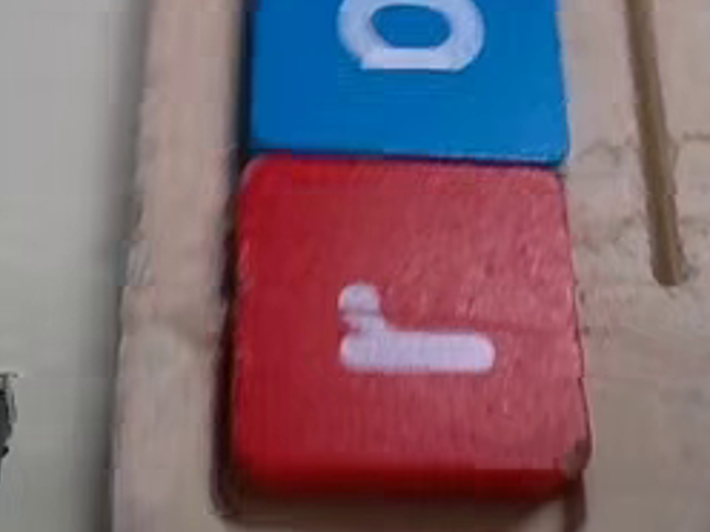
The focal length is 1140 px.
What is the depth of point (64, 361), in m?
0.101
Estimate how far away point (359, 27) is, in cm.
10.7
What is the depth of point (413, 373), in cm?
9.4
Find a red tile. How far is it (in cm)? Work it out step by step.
Pixel: (410, 361)
Edges: (235, 323), (575, 331)
Size in the image = sqrt((575 - 235)**2 + (331 - 323)**2) = 340 px
Real size ~ 2.9 cm
Depth = focal length * real size / size in the image = 1140 * 2.9 / 340 = 9.7 cm
